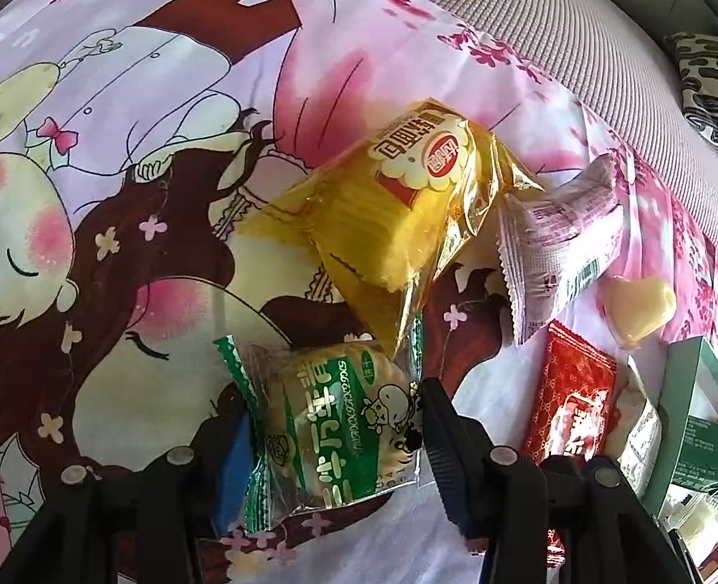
Let me check the distance from the spot at pixel (202, 391) to the green biscuit packet seen at (332, 419). Report lengths in cm. Answer in JSON.
=> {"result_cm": 5.2}
Which object has the greater depth, the spot at pixel (517, 68) or the spot at pixel (202, 391)? Answer in JSON.
=> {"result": "spot at pixel (517, 68)"}
From the camera, how far is the green biscuit packet seen at (332, 419) (cm)? Answer in JSON.
=> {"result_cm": 9.9}
Depth estimate for the spot at pixel (152, 73), please. Report lengths in cm. Answer in JSON.
=> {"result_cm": 13.1}
Compare the depth of the spot at pixel (603, 44) and the spot at pixel (180, 262). Which is farther? Answer in JSON.
=> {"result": "spot at pixel (603, 44)"}
From where this photo was taken, how far away is the spot at pixel (403, 342) (cm)? Answer in JSON.
=> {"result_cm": 10.9}
The spot at pixel (105, 421) — depth (cm)? Answer in JSON.
=> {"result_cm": 10.5}
Give an estimate of the distance between the spot at pixel (180, 262) and the spot at pixel (105, 421). Report lengths in cm. Answer in JSON.
=> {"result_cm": 6.7}
